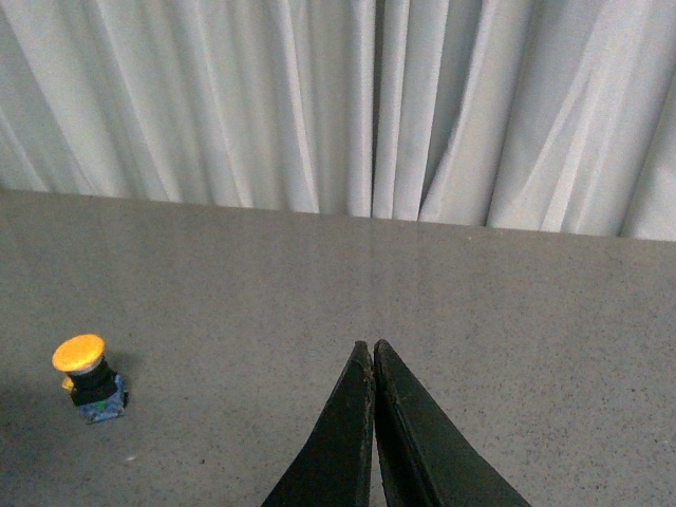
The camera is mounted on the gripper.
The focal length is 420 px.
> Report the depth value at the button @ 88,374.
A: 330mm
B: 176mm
A
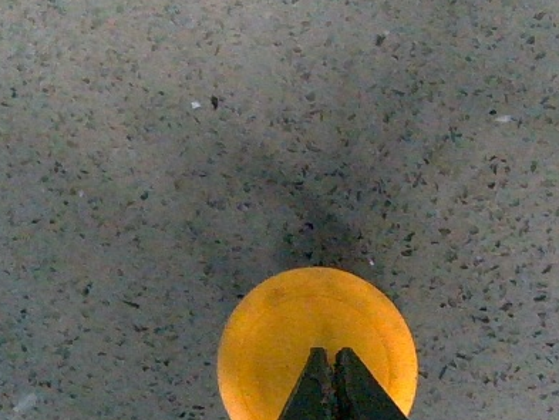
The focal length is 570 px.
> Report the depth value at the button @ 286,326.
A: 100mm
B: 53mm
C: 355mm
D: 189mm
A
